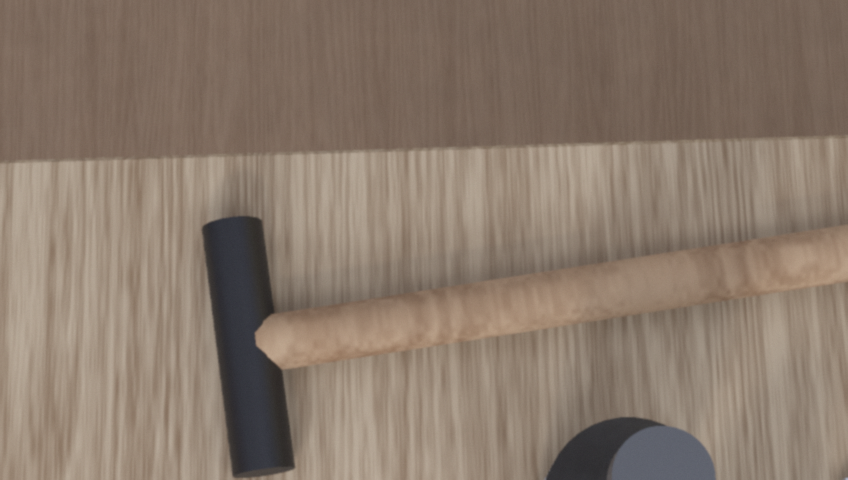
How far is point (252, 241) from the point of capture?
2.301ft

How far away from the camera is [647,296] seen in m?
0.692

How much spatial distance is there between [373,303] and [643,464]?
245 millimetres

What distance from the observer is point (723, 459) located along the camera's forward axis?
0.697m

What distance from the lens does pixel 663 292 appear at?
0.692m

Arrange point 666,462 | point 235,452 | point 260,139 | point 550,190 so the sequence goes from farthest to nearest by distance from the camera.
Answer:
1. point 260,139
2. point 550,190
3. point 235,452
4. point 666,462

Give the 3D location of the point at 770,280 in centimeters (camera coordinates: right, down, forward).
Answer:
(14.9, 1.7, 69.3)

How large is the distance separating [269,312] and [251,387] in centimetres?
3.5

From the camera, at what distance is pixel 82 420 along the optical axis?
0.708 meters

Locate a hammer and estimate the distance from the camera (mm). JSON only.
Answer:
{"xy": [458, 314], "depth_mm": 689}

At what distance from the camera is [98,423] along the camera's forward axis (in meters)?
0.707

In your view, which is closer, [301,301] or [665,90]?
[301,301]

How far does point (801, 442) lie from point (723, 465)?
0.116 ft

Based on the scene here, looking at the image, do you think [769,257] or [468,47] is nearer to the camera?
[769,257]

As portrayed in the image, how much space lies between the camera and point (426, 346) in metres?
0.698

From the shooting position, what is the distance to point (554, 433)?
702 millimetres

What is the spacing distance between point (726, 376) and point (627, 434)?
18.0cm

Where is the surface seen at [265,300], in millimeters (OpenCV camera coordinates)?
(-68, 26, 698)
